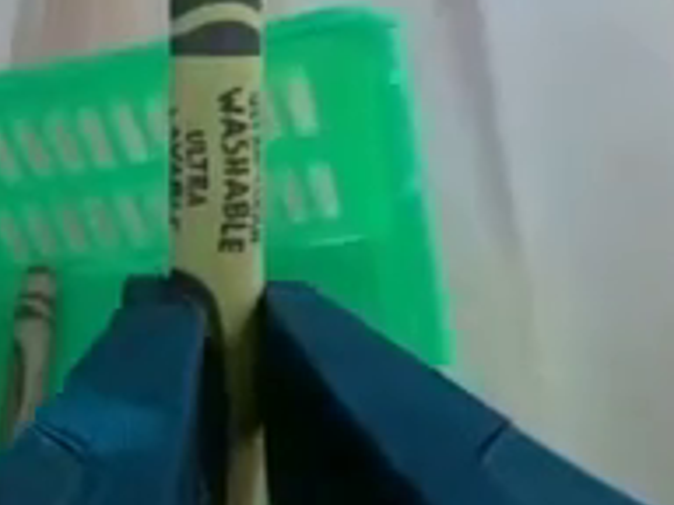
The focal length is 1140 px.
Q1. Any idea how far the surface at <275, 271> is from the green crayon at <212, 50>?
a: 20.7 in
b: 10.7 in
c: 2.9 in
d: 5.5 in
A1. d

Q2. Which has the larger distance to the camera, the surface at <71, 405> or the green crayon at <212, 50>?
a: the surface at <71, 405>
b: the green crayon at <212, 50>
A2. b

Q3. need distance the surface at <363, 380> to the surface at <451, 54>
a: 13.5 in
b: 38.8 in
c: 7.9 in
d: 22.8 in
A3. c

Q4. depth of the surface at <268, 464>
a: 5.8 in
b: 4.0 in
A4. b

Q5. Can you tell how far the surface at <100, 362> is from the camera?
a: 5.3 in
b: 3.3 in
c: 2.1 in
A5. b

Q6. Taking depth into account, what's the distance between the surface at <423, 464> and the surface at <100, 362>?
a: 0.5 in
b: 1.0 in
A6. b

